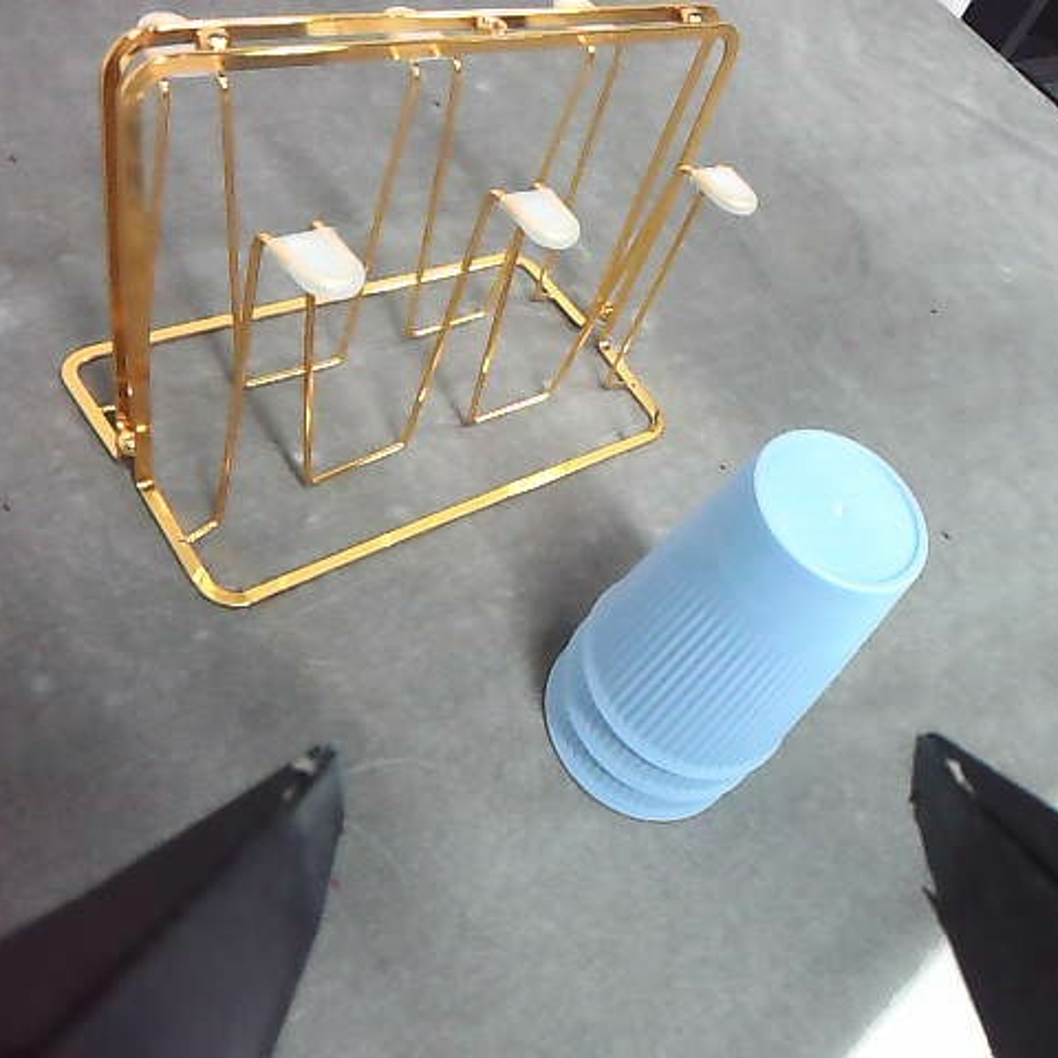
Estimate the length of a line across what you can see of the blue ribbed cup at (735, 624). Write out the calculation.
Physical span ≈ 6.8 cm
Edge pixels: (657, 547), (812, 701)
Apparent span = √((812 - 657)² + (701 - 547)²) = 218 px
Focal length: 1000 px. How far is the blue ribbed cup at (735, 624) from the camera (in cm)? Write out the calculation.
Depth = focal length · physical span / apparent span = 1000 · 6.8 / 218 = 31.2 cm
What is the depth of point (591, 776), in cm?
36.0
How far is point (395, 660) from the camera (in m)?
0.372
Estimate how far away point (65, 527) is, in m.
0.355
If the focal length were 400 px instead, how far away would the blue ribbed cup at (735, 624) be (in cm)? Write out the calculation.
Depth = focal length · physical span / apparent span = 400 · 6.8 / 218 = 12.5 cm
